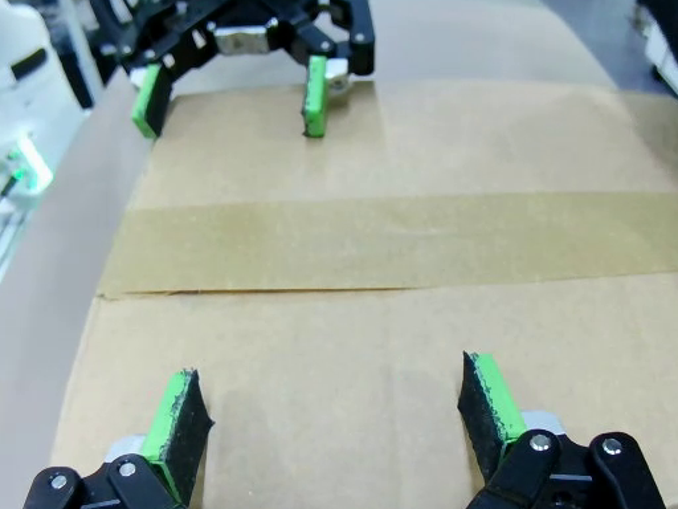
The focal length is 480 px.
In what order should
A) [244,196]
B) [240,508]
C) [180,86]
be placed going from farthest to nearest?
[180,86]
[244,196]
[240,508]

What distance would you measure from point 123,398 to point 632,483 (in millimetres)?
153

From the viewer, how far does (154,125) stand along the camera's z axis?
252 mm

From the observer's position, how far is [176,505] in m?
0.078

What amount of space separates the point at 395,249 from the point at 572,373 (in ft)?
0.275

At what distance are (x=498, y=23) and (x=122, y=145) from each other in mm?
505

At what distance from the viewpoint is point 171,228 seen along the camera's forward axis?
0.209 meters

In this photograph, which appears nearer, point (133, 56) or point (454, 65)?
point (133, 56)

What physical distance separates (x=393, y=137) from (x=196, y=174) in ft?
0.340

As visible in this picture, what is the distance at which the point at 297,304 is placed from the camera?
0.174 m

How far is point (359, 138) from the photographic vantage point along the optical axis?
246mm

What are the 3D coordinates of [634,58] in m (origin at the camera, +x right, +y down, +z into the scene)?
(1.524, -0.997, 2.000)

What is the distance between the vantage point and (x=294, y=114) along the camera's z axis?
0.862 feet

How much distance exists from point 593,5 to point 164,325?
326.0 cm

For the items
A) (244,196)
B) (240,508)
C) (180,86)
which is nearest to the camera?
(240,508)

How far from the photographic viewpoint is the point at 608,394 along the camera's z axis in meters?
0.144

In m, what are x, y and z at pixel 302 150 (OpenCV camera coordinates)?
(-0.018, -0.053, 0.241)

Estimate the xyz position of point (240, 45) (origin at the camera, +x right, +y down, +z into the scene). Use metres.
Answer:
(-0.058, -0.125, 0.266)

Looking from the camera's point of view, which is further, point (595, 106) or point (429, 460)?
point (595, 106)

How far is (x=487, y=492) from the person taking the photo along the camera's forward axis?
0.261 feet

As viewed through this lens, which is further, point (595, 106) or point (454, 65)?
point (454, 65)

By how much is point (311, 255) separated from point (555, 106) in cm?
18.7

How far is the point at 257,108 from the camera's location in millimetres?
269
